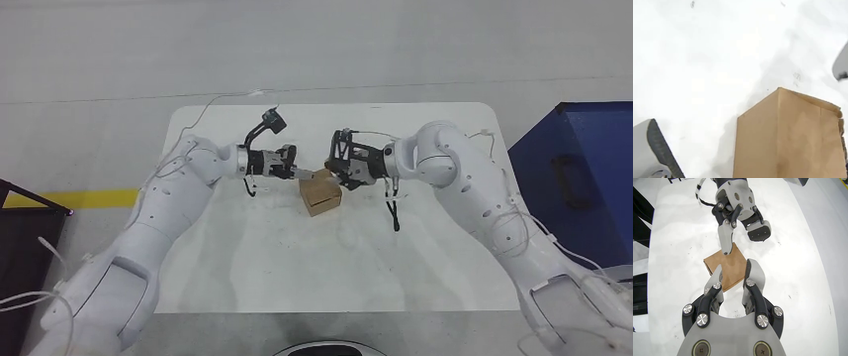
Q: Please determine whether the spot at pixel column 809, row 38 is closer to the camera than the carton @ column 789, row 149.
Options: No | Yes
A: No
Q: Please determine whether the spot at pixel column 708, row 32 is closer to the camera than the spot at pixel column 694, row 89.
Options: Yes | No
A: No
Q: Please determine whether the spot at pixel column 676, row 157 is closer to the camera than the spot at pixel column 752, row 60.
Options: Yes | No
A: Yes
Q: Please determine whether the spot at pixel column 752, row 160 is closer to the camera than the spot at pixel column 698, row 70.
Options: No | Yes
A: Yes
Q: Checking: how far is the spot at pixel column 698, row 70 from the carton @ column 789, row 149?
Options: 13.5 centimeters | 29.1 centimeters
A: 13.5 centimeters
